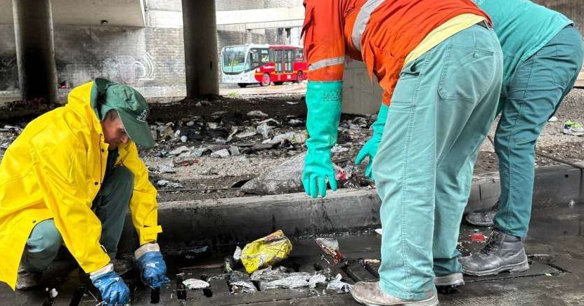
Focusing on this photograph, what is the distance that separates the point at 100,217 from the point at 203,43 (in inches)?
524

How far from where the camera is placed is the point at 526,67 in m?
2.81

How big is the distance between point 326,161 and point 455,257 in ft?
2.64

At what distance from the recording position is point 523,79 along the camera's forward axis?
2813 millimetres

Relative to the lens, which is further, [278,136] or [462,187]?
[278,136]

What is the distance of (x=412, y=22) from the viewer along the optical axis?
2.12 meters

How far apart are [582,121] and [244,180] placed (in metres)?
5.70

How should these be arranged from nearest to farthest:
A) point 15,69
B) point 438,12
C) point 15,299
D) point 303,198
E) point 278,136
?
1. point 438,12
2. point 15,299
3. point 303,198
4. point 278,136
5. point 15,69

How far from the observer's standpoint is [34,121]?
2.50m

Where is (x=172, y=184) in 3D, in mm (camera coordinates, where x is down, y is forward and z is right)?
(264, 4185, -1010)

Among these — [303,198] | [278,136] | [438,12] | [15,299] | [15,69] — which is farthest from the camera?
[15,69]

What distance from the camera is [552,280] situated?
108 inches

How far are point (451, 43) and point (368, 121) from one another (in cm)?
553

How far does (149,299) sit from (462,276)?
1.58 meters

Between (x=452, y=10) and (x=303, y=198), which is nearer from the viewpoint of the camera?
(x=452, y=10)

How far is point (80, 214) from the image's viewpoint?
2271 millimetres

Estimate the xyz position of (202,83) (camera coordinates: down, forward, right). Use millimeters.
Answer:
(-2160, 15299, -2787)

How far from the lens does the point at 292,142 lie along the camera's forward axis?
5925 mm

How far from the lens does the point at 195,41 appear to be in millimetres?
15347

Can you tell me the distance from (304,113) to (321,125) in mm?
6744

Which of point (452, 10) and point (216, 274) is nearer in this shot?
point (452, 10)

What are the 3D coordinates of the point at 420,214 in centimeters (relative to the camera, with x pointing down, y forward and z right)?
(26, 221, 54)

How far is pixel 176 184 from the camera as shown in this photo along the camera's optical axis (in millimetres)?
4161
